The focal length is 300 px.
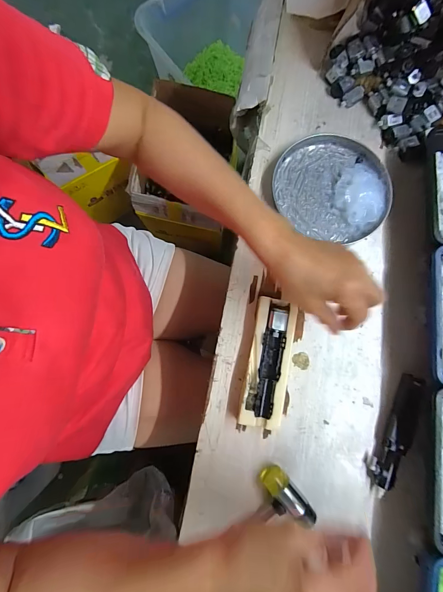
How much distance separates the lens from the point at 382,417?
0.347 metres

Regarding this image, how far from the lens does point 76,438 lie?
360mm

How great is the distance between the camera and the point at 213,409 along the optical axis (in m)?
0.346

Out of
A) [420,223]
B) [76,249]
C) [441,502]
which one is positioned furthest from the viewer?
[420,223]

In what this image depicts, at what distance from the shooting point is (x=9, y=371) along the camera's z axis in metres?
0.208

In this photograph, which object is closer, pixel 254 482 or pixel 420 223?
pixel 254 482

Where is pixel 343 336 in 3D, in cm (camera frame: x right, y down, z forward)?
(14.6, 4.7, 35.5)

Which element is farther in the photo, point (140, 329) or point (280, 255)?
point (140, 329)

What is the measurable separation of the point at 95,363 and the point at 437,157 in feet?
1.509

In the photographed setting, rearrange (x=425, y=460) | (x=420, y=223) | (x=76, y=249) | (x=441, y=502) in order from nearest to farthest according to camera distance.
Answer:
1. (x=76, y=249)
2. (x=441, y=502)
3. (x=425, y=460)
4. (x=420, y=223)

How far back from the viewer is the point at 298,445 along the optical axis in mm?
342

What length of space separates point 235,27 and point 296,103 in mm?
928

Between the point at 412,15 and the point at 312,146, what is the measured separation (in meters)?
0.198

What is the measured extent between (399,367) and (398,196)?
0.728ft

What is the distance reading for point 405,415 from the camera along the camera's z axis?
33.4 cm

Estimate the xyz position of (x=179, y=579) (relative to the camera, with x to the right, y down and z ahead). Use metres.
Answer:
(-0.031, 0.211, 0.237)

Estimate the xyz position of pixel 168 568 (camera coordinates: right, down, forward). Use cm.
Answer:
(-4.1, 21.0, 24.5)

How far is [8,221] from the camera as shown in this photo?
184 millimetres

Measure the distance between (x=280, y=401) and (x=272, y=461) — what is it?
2.72 inches

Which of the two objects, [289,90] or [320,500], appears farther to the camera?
[289,90]

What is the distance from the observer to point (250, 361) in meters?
0.332

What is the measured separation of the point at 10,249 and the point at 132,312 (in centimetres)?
21.1

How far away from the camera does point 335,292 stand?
9.55 inches
